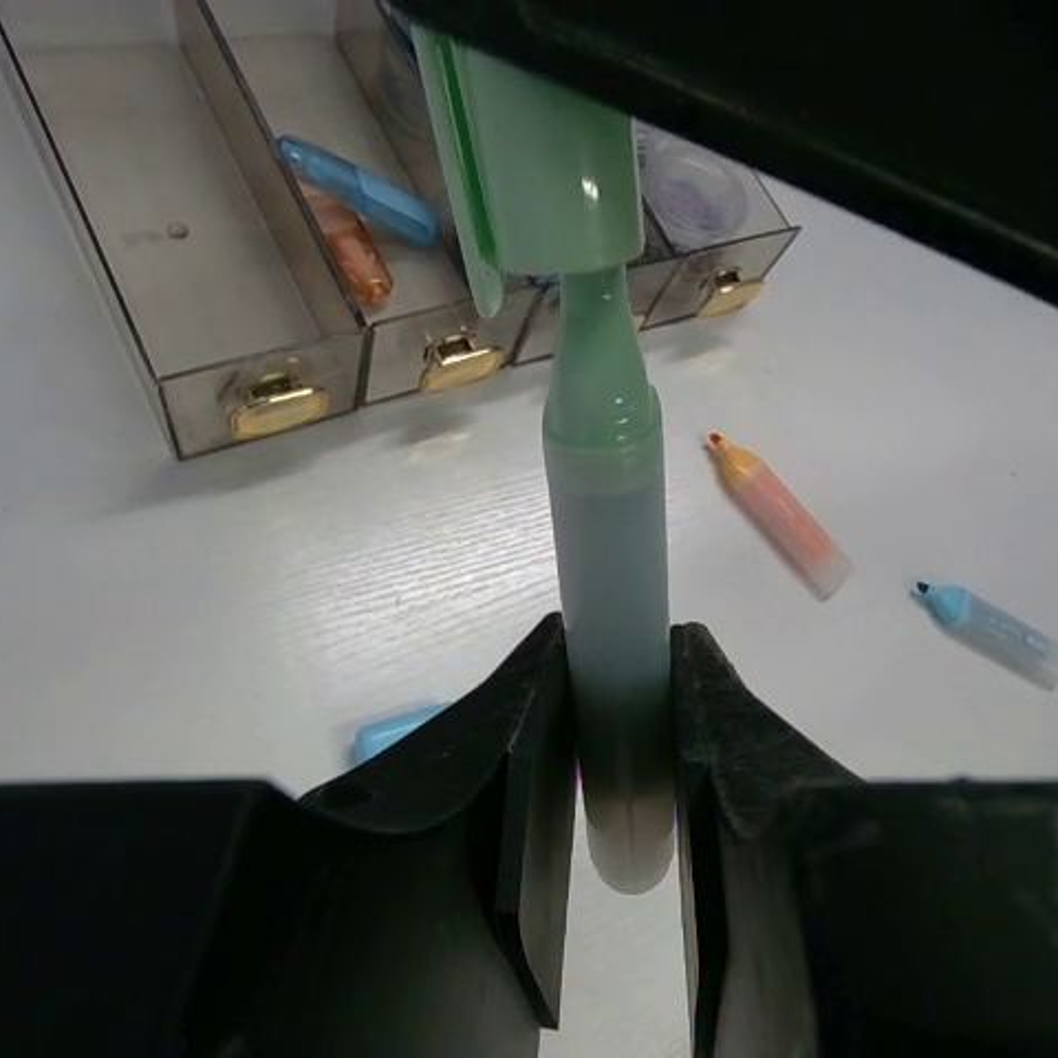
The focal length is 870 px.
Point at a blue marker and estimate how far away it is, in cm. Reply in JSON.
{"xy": [355, 188], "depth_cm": 39.5}
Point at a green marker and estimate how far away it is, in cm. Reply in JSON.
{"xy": [607, 530], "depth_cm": 10.1}
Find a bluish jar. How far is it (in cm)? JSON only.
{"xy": [699, 188], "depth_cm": 46.0}
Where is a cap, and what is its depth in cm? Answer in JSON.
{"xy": [519, 155], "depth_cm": 7.5}
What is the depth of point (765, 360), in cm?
49.8
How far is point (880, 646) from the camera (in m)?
0.453
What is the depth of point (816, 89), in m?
0.063
